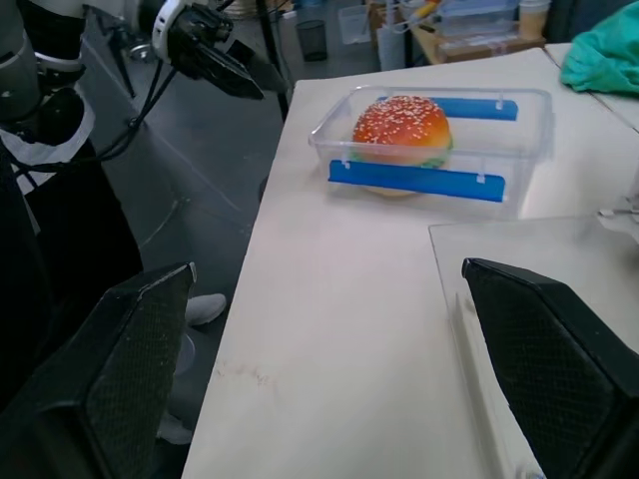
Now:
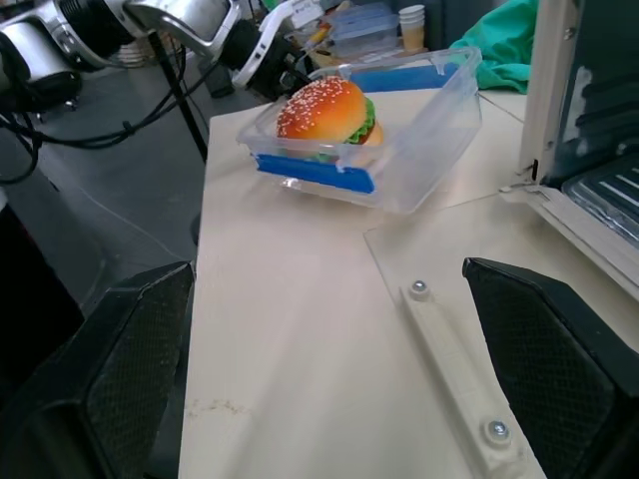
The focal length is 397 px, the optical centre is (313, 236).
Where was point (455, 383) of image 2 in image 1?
[498, 414]
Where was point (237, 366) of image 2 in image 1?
[271, 337]
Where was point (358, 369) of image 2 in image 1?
[394, 371]
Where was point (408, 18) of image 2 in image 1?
[531, 1]
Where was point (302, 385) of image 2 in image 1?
[332, 372]
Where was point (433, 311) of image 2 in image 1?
hidden
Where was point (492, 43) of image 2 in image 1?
[628, 40]
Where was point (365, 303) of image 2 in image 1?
[416, 304]
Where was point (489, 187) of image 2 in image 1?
[588, 205]
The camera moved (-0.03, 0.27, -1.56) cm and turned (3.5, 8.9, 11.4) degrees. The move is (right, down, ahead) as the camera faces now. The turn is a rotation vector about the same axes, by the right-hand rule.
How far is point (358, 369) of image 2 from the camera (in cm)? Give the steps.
In image 1: (394, 371)
Lens distortion: small
With the camera's turn undone = (394, 371) rotated by (-3.5, -8.9, -11.4) degrees = (360, 382)
Shift in y = 382 − 369 = 13 px
Pixels from centre = 382 − 236 = 146 px
Depth = (focal length × move down − pixels from centre × move ahead) ÷ shift = (397 × 0.27 − 146 × (-1.56)) ÷ 13 = (107.19 − (-227.76)) ÷ 13 = 334.95 ÷ 13 = 25.8 cm
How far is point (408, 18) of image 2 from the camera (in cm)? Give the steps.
In image 1: (531, 1)
Lens distortion: small
With the camera's turn undone = (531, 1) rotated by (-3.5, -8.9, -11.4) degrees = (409, 16)
Shift in y = 16 − 18 = -2 px, too small to triangulate
Depth by eye ≈ 103.1 cm
